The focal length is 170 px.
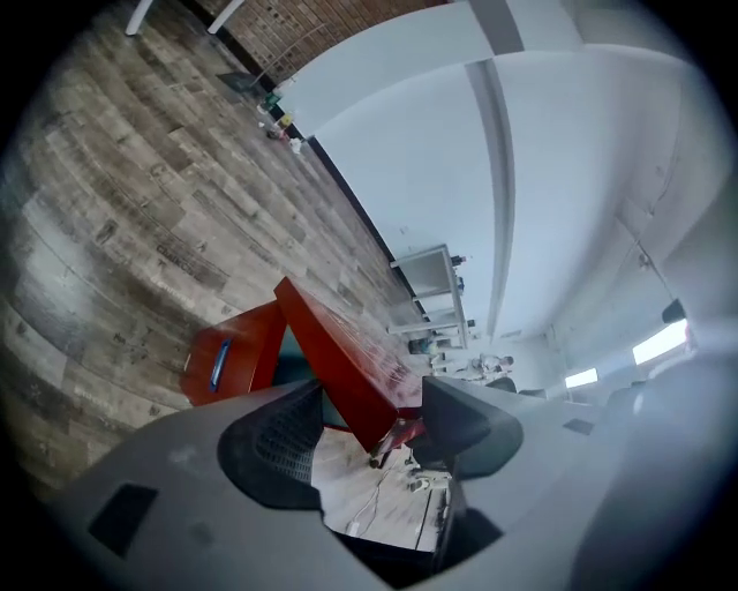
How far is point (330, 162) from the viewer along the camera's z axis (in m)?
1.26

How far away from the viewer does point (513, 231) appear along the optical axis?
1.43m

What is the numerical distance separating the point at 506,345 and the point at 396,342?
12.983 feet

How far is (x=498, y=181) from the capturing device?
47.19 inches

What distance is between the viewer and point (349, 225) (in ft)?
4.98

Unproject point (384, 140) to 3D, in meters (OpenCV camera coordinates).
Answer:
(0.096, -1.205, 1.096)

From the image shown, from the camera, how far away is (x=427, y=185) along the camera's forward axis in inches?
53.84

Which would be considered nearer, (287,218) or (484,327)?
(287,218)

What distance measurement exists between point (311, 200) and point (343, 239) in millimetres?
397

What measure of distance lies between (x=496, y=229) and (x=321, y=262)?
5.959 ft

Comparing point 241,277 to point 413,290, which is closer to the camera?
point 241,277

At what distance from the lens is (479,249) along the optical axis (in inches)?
73.17

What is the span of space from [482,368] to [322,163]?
199.57 inches

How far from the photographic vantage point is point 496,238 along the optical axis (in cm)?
167.9

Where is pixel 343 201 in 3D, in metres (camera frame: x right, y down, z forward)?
(-0.268, -0.858, 1.481)

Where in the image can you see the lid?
[346, 358]

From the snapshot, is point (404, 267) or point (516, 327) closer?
point (404, 267)

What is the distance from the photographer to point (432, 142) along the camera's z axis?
106.3cm
